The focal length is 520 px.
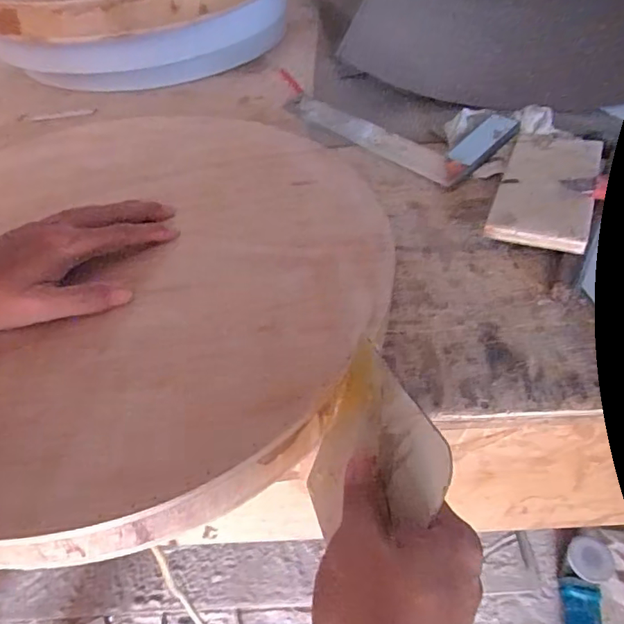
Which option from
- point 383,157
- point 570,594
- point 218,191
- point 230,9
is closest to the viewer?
point 218,191

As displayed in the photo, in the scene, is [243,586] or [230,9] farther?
[243,586]

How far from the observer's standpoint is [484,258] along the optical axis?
485 millimetres

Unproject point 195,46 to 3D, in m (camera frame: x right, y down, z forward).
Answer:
(-0.166, -0.377, 0.733)

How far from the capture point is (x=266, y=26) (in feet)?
2.606

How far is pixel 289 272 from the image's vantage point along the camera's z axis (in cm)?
42.2

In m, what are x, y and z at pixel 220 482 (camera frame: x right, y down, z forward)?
(-0.054, 0.101, 0.307)

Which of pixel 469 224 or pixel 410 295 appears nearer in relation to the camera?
pixel 410 295

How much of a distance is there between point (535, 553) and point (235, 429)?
93.9cm

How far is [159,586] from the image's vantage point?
1.017 meters

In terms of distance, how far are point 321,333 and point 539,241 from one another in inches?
9.00

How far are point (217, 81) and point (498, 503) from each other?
712 mm

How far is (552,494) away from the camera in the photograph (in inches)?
18.81

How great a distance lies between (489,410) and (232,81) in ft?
2.197

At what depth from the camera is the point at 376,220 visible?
46.1cm

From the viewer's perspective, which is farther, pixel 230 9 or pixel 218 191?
pixel 230 9

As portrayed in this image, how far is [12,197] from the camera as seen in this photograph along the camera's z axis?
0.534 metres

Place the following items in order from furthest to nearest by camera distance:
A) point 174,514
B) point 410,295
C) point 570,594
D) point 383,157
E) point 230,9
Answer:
point 570,594
point 230,9
point 383,157
point 410,295
point 174,514

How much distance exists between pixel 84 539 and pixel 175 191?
0.327 metres

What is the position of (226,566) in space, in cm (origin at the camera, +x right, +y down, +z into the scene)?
(-17.4, 51.6, 104.7)

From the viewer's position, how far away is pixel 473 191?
0.555 metres

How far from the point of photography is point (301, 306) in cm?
39.3

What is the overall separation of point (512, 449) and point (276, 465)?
0.200m
